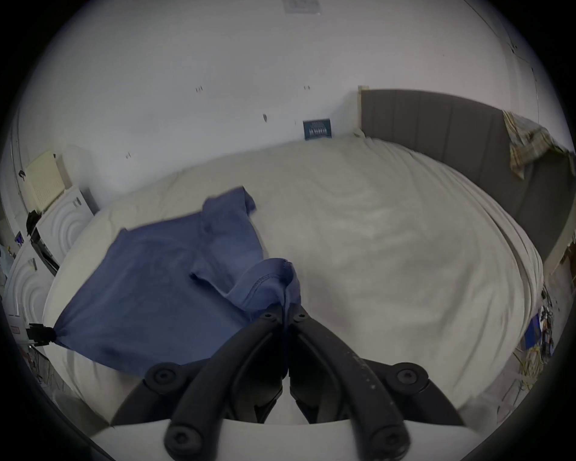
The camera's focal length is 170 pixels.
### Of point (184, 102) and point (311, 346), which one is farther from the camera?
Point (184, 102) is deeper.

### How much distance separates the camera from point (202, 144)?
Looks like 87.7 centimetres.

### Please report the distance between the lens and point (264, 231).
33.1 centimetres.

